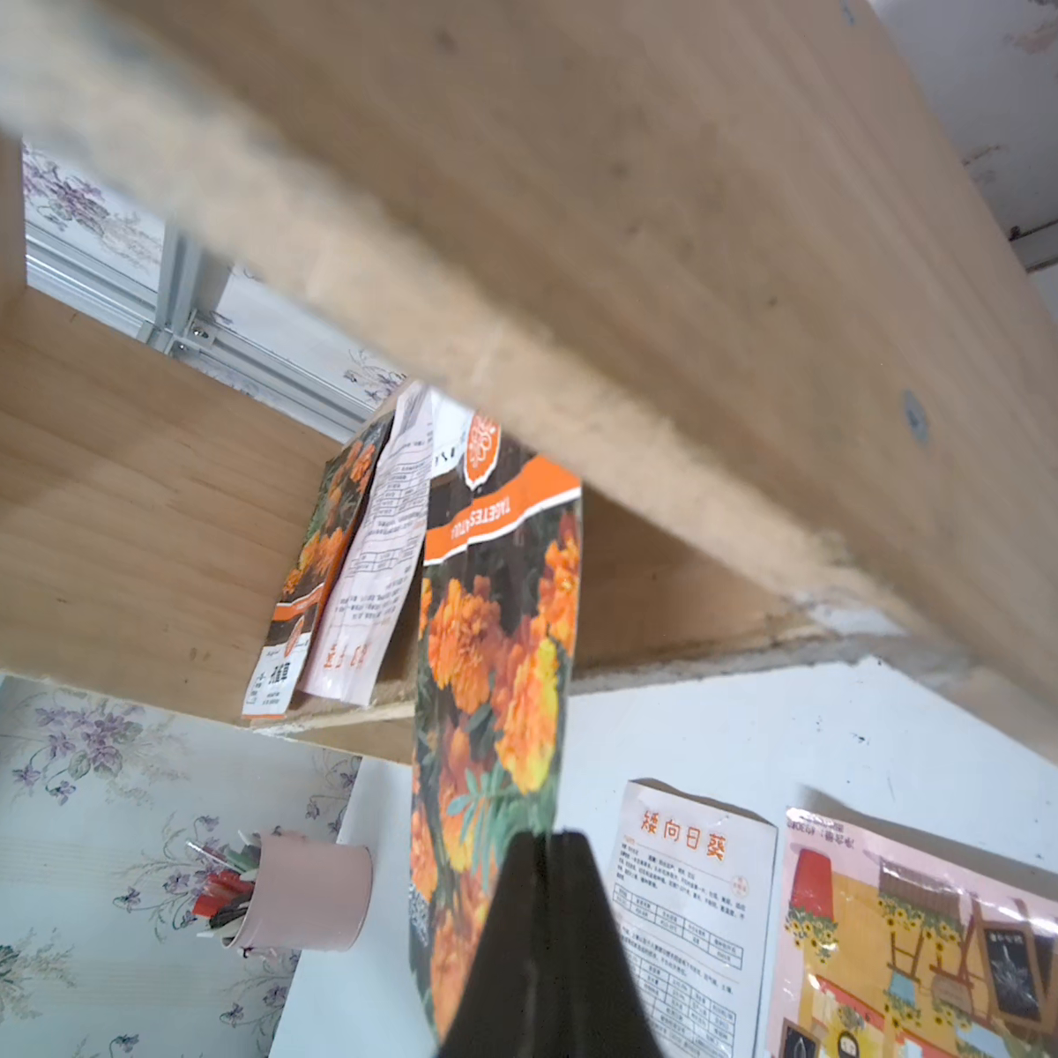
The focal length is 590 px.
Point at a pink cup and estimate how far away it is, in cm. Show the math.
Pixel: (310, 901)
Edges: (255, 890), (366, 910)
Span in pixels = √((366 - 255)² + (910 - 890)²) = 113 px
True span ≈ 11.1 cm
Distance = focal length × true span / span in pixels = 590 × 11.1 / 113 = 58.0 cm
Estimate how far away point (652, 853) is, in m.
0.356
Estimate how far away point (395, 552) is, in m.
0.260
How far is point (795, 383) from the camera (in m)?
0.076
